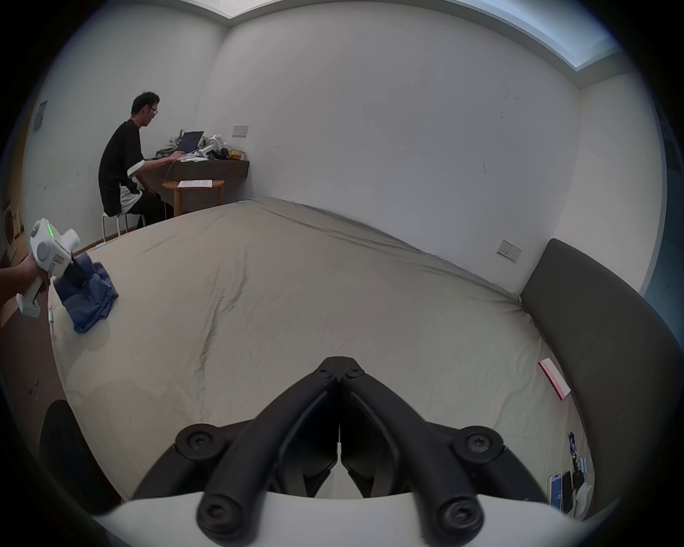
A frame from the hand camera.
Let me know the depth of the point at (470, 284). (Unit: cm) approx. 99.0 centimeters
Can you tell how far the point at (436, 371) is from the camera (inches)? approx. 16.9 inches
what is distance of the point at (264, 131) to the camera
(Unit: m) approx. 1.217 meters
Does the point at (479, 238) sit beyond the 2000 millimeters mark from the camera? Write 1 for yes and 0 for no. 0
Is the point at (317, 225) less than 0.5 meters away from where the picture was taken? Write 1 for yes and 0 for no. 0
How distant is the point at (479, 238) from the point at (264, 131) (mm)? approx. 1701 millimeters
